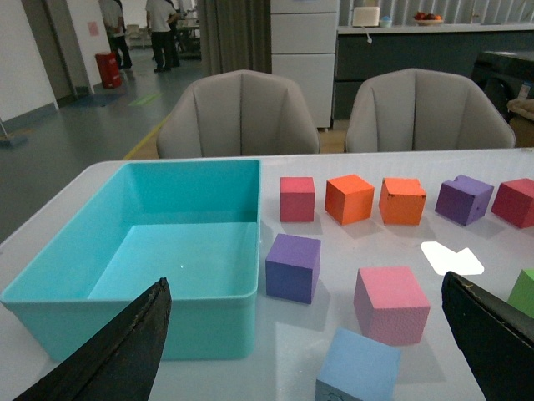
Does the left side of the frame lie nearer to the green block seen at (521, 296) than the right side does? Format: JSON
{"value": "no"}

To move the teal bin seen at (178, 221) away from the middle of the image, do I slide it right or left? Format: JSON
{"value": "left"}

